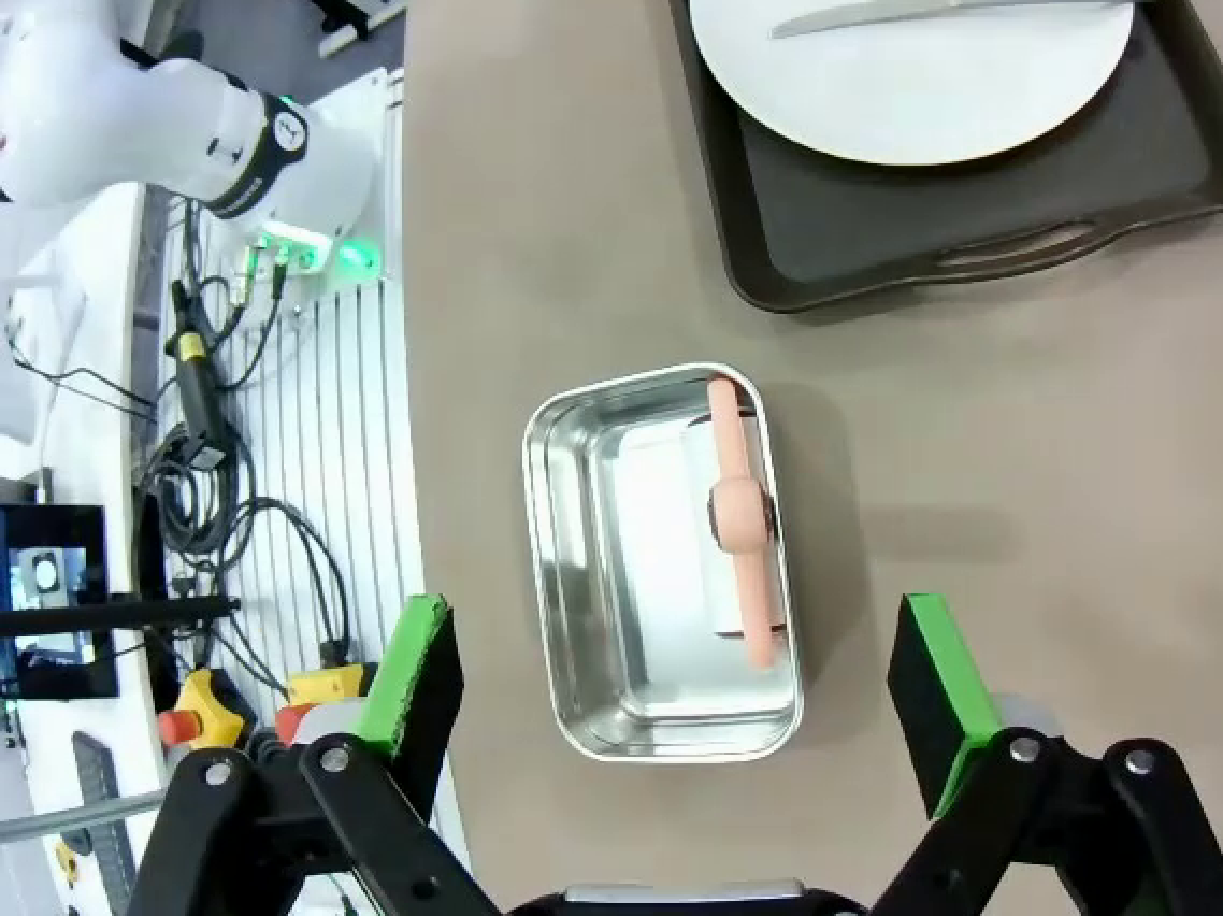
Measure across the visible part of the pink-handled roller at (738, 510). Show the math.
Physical span: about 12.7 cm
Edges: (727, 380), (752, 663)
Span in the image = sqrt((752 - 727)^2 + (663 - 380)^2) = 284 px
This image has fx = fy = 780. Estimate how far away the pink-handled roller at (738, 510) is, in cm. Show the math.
Depth = focal length * physical span / span in the image = 780 * 12.7 / 284 = 34.9 cm
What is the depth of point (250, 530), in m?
0.646
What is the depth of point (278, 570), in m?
0.636
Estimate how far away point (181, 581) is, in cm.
67.1
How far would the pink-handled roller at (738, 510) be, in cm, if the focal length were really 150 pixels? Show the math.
Depth = focal length * physical span / span in the image = 150 * 12.7 / 284 = 6.7 cm
